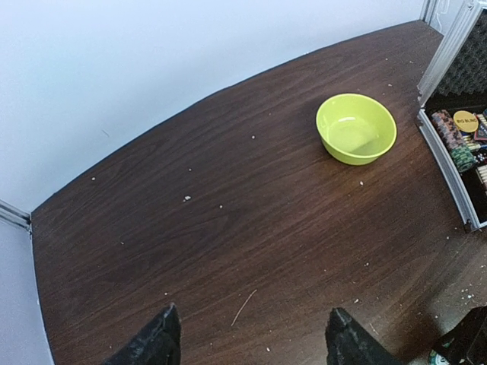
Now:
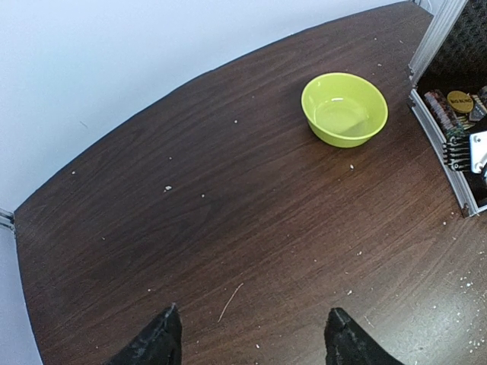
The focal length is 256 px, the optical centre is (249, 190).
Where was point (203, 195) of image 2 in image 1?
[221, 206]
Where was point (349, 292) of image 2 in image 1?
[356, 300]
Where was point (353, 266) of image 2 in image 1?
[360, 276]
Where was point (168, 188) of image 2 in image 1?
[187, 198]
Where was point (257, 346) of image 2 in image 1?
[268, 349]
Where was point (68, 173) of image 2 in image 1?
[88, 179]
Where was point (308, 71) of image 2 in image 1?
[322, 91]
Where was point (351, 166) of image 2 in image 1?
[361, 183]
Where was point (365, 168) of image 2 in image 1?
[374, 185]
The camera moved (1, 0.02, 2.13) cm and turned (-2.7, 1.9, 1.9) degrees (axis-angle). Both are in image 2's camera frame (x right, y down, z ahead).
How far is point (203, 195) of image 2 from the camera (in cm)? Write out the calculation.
In image 1: (221, 206)
Lens distortion: small
With the camera's turn undone = (221, 206) rotated by (2.7, -1.9, -1.9) degrees = (213, 195)
Parallax in x = 213 − 203 = 10 px
Pixels from centre = 213 − 249 = -36 px
Depth = (focal length × move right − pixels from centre × move ahead) ÷ parallax = (256 × 1 − (-36) × 2.13) ÷ 10 = (256 − (-76.68)) ÷ 10 = 332.68 ÷ 10 = 33.3 cm
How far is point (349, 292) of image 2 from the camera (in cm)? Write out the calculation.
In image 1: (356, 300)
Lens distortion: too large to triangulate
Depth ≈ 26.3 cm
